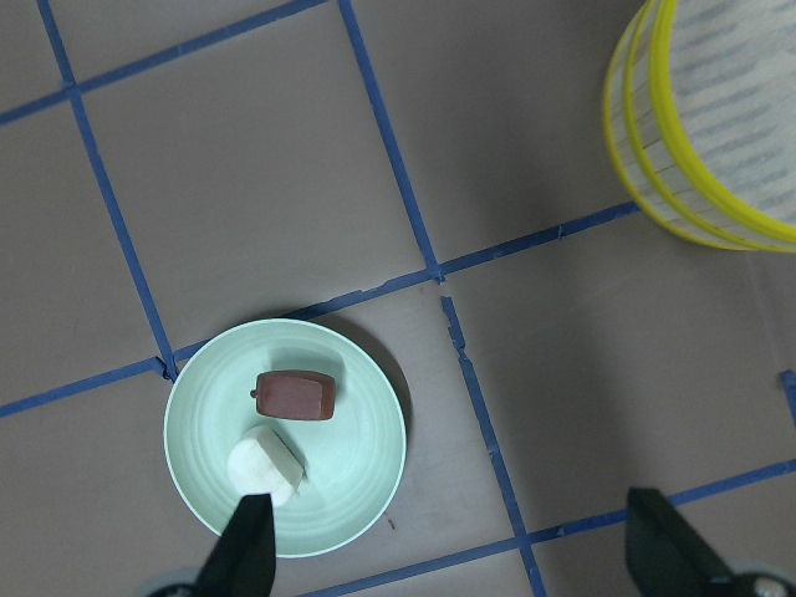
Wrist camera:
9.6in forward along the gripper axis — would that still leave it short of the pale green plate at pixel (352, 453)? Yes.
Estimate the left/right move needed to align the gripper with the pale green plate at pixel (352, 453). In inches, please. Around 2.2in to the left.
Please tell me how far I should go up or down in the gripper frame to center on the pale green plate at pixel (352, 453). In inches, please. You'd move 4.2in down.
